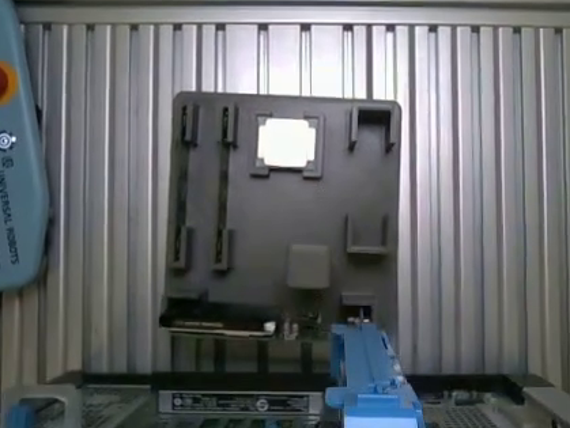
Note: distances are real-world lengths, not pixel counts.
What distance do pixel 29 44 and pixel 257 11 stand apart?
21.2 cm

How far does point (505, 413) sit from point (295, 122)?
0.962ft

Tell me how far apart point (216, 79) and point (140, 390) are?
28.5 cm

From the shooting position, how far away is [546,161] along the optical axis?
477mm

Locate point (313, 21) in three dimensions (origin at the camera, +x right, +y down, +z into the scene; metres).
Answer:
(0.027, -0.178, 0.499)

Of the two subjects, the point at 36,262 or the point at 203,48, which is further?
the point at 203,48

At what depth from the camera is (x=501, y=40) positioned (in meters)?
0.49

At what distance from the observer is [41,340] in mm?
497

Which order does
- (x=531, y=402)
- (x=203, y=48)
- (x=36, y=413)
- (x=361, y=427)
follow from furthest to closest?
(x=203, y=48)
(x=531, y=402)
(x=36, y=413)
(x=361, y=427)

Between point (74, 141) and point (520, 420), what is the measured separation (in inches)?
17.45

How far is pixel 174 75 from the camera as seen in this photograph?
0.51 metres

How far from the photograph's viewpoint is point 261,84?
49.9 cm

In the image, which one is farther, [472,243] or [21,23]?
[21,23]

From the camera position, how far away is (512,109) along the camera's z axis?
0.48 metres

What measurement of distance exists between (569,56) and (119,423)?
496 millimetres

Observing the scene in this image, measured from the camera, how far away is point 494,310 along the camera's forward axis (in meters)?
0.47

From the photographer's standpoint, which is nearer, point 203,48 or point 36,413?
point 36,413

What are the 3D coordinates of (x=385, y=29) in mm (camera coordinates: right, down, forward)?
(95, -173, 498)

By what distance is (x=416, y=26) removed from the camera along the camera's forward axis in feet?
1.62

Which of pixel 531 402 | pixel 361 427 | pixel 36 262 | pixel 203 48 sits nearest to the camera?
pixel 361 427

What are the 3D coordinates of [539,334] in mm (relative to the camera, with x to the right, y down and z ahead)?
(233, 111, 466)

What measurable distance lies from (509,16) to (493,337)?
0.30 metres

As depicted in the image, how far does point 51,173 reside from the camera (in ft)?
1.66
